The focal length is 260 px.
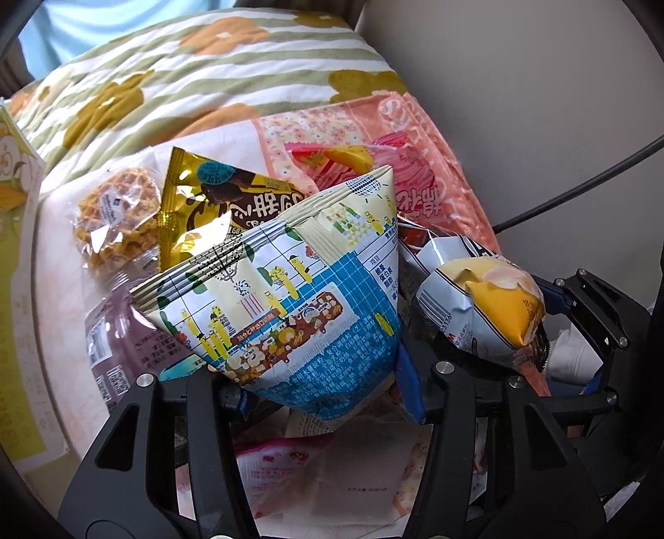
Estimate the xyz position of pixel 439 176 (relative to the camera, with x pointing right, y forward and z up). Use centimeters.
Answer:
(9.9, 21.5, 7.4)

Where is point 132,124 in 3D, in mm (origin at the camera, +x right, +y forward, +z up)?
(-437, 372, 287)

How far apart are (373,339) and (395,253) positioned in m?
0.036

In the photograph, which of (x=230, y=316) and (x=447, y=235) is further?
(x=447, y=235)

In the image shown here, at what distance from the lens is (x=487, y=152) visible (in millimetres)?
580

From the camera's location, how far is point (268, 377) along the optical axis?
0.253 ft

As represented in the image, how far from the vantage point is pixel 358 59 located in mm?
617

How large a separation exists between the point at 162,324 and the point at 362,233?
77mm

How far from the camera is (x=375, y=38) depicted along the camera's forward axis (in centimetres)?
74.7

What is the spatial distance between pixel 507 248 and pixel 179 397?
2.795 ft

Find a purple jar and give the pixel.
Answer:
(120, 340)

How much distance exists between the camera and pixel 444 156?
0.222 m

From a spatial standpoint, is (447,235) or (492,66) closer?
(447,235)

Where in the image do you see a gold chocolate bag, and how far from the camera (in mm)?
(208, 207), 130 mm

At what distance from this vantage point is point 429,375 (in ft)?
0.250

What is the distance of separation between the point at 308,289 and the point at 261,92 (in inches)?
23.00

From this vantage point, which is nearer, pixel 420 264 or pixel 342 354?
pixel 342 354

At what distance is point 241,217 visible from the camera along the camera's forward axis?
135 millimetres

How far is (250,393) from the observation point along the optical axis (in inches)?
3.05
